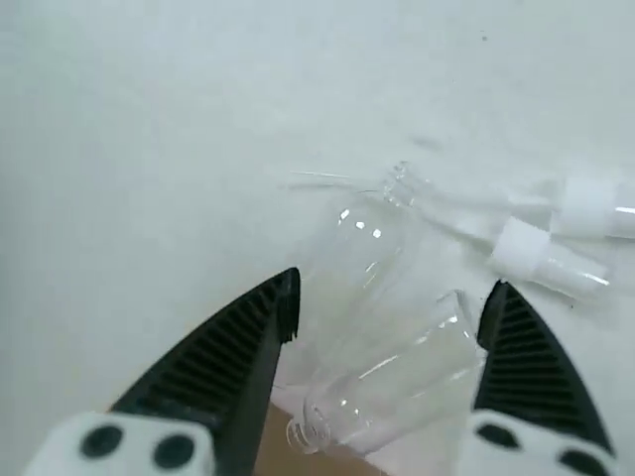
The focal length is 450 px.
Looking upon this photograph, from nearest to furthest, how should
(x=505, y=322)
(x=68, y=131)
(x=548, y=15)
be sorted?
1. (x=505, y=322)
2. (x=548, y=15)
3. (x=68, y=131)

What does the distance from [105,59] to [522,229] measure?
23.6 centimetres

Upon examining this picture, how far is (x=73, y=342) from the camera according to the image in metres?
0.317

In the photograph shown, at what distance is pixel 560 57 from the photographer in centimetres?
17.0

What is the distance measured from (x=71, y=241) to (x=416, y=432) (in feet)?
0.790

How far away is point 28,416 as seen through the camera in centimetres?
36.0

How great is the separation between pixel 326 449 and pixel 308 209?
125 mm

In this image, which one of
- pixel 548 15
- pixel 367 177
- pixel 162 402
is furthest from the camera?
pixel 367 177

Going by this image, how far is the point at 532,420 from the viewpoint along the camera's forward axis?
78 millimetres

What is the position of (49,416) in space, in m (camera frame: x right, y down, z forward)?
(-0.203, 0.142, 0.348)

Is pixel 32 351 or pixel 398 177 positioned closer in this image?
pixel 398 177

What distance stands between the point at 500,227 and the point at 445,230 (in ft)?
0.073

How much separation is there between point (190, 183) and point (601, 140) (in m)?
0.193

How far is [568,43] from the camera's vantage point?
16.8 centimetres

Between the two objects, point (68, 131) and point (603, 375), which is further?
point (68, 131)

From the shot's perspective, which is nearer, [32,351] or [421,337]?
[421,337]

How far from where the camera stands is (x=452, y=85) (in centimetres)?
18.6

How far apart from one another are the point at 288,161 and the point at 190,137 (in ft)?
0.197

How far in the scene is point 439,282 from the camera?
0.204 m

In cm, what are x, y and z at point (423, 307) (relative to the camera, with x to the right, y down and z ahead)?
(5.2, 3.5, 21.0)

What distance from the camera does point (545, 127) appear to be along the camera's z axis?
176 mm

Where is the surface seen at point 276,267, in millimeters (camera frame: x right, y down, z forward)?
(-19, 19, 238)

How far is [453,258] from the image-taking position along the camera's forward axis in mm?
199
